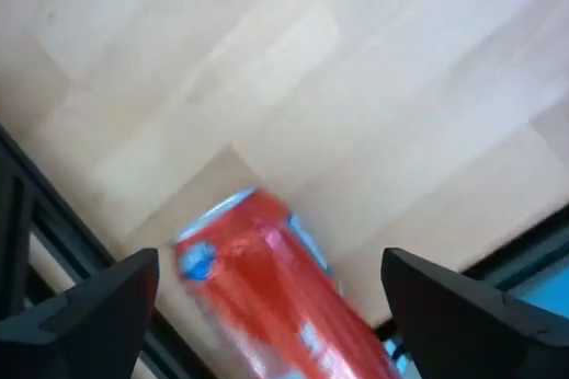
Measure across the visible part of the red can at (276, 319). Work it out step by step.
Real size ≈ 5.7 cm
Opposite edges: (236, 347), (333, 282)
Size in pixels = √((333 - 236)² + (347 - 282)²) = 117 px
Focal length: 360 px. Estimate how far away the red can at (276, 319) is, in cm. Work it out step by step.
Depth = focal length × real size / size in pixels = 360 × 5.7 / 117 = 17.5 cm
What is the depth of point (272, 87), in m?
0.21
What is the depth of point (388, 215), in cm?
21.0
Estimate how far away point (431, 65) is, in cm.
19.1
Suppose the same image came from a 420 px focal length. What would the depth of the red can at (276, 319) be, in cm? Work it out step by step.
Depth = focal length × real size / size in pixels = 420 × 5.7 / 117 = 20.5 cm
